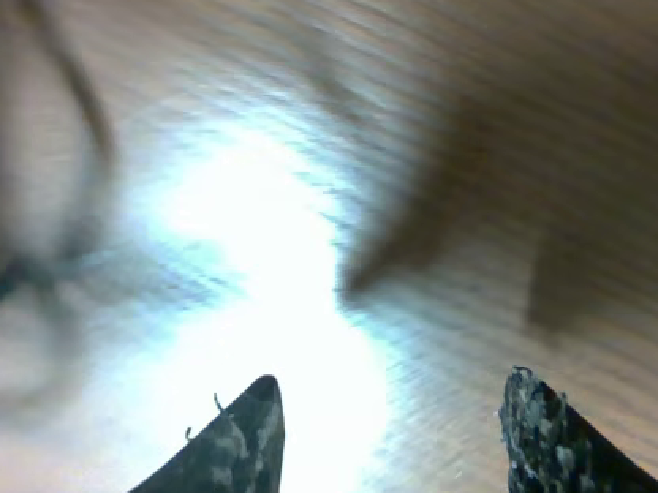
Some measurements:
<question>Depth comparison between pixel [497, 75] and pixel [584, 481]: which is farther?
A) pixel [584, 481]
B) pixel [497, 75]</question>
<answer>B</answer>
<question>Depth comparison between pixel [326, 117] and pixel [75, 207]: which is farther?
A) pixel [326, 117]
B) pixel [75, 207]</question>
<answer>B</answer>
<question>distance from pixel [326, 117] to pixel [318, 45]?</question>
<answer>1.3 centimetres</answer>
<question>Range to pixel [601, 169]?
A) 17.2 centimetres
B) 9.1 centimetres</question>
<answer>B</answer>
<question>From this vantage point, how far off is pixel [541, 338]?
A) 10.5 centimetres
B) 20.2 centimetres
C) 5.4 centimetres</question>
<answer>A</answer>
